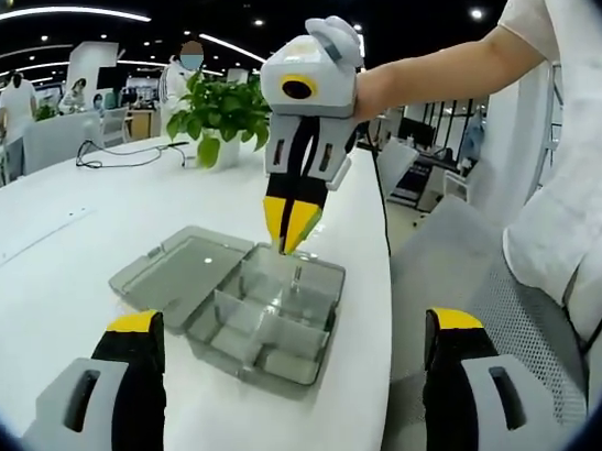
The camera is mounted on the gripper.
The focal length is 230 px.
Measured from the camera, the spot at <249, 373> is 6.2 inches away.
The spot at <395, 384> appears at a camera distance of 7.6 inches.
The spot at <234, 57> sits 169.8 inches from the camera.
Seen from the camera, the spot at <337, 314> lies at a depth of 10.5 inches.
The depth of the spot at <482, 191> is 73.8 inches.
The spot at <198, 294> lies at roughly 8.7 inches from the camera.
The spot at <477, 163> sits 80.4 inches from the camera.
